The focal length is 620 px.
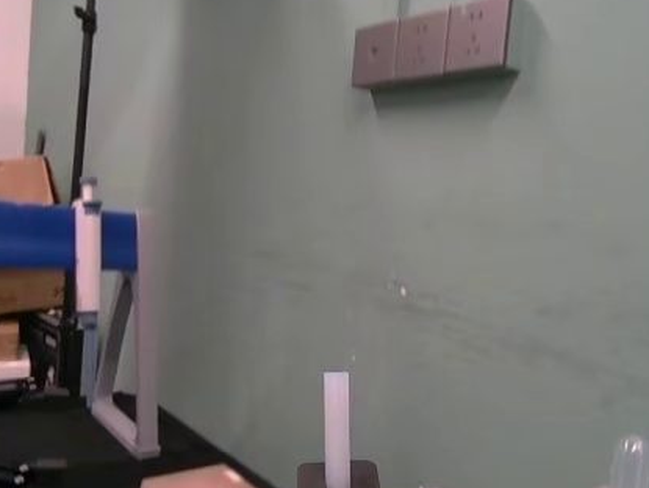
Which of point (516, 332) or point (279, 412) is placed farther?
point (279, 412)

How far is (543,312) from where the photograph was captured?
2.337ft

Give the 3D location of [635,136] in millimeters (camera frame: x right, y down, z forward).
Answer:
(318, -110, 645)

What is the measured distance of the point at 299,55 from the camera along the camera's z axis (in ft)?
3.535

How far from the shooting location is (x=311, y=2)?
1.057m

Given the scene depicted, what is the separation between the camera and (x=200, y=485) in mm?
510

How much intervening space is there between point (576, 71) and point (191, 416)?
1.013m

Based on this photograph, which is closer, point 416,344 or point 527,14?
point 527,14

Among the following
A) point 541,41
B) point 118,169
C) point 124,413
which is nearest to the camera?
point 541,41

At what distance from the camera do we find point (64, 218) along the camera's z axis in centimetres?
64.8

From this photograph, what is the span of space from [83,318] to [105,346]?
0.466 ft

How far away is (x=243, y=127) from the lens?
1205mm

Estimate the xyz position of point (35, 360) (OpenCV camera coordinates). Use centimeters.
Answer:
(-84.0, 33.9, 173.9)

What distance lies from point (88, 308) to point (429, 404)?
1.513 ft

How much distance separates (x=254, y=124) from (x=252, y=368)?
1.518 ft

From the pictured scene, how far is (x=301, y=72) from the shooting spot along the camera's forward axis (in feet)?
3.516

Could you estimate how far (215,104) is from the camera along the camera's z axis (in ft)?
4.226

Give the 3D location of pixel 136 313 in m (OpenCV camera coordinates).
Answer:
(-0.215, 0.080, 0.694)

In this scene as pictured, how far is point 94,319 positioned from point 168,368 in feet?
2.664

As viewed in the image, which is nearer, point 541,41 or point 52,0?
point 541,41

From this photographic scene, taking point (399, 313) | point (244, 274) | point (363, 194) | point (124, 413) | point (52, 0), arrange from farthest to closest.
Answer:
point (52, 0) > point (244, 274) > point (363, 194) > point (399, 313) > point (124, 413)

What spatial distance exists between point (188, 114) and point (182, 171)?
0.126m

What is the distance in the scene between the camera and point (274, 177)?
112.1cm
